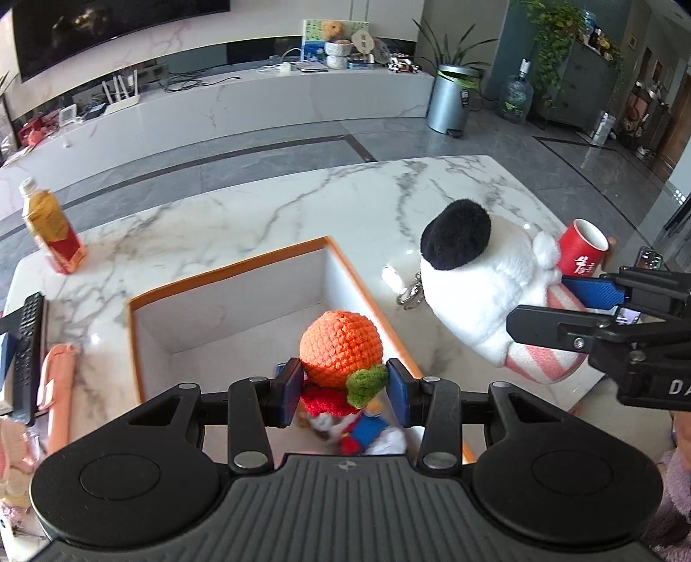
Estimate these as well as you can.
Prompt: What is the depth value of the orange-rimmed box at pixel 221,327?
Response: About 34.5 centimetres.

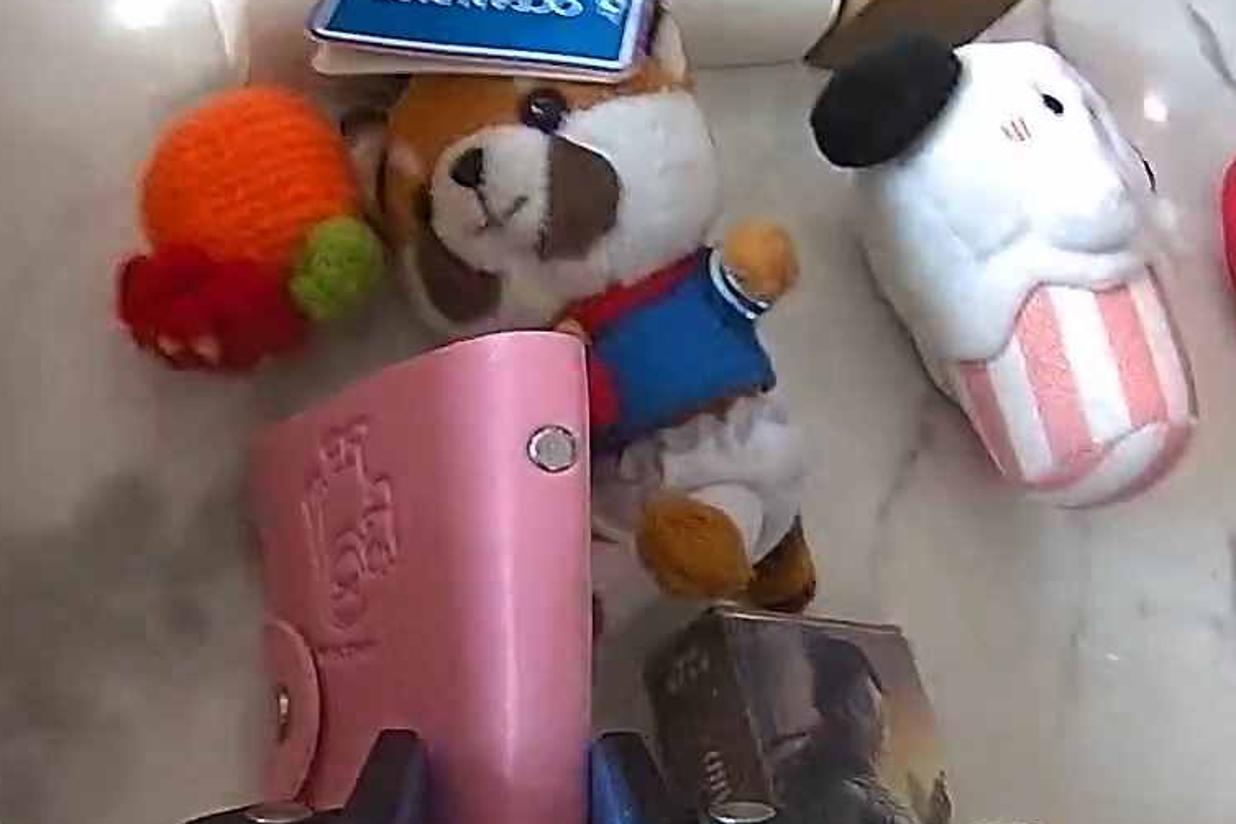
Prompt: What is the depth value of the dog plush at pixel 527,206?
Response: About 20.7 centimetres.

